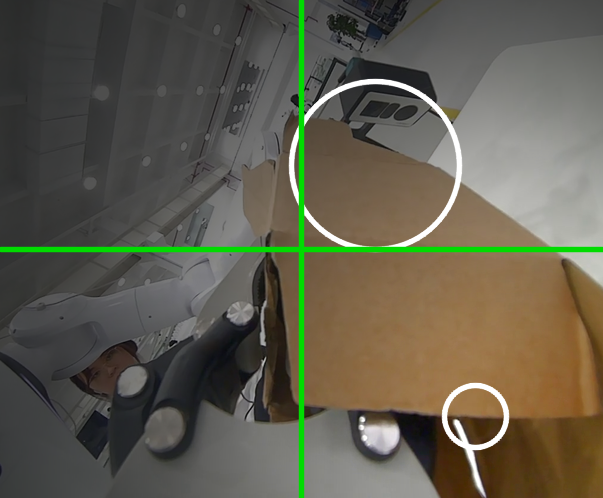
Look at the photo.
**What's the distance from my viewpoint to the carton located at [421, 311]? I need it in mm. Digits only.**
66

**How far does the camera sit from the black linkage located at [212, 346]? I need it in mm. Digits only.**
76

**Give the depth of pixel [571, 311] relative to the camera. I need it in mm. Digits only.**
67

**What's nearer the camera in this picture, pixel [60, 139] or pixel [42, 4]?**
pixel [42, 4]

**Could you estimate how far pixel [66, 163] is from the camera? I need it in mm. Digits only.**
3840

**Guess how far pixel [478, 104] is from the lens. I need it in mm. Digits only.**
405

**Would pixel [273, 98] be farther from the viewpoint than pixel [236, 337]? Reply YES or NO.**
YES

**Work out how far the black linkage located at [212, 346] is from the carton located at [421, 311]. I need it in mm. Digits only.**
54

